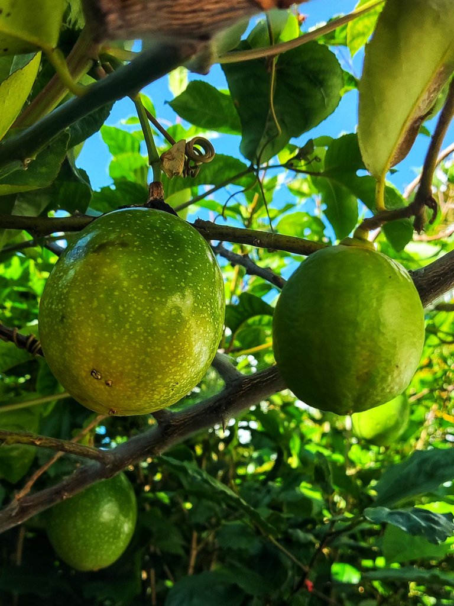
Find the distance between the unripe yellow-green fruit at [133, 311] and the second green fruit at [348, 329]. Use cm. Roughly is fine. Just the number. 7
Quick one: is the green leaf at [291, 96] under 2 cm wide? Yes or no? No.
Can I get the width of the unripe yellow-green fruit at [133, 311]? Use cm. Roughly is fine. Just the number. 6
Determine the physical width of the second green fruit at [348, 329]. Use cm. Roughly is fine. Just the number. 6
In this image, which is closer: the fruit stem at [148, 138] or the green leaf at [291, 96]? fruit stem
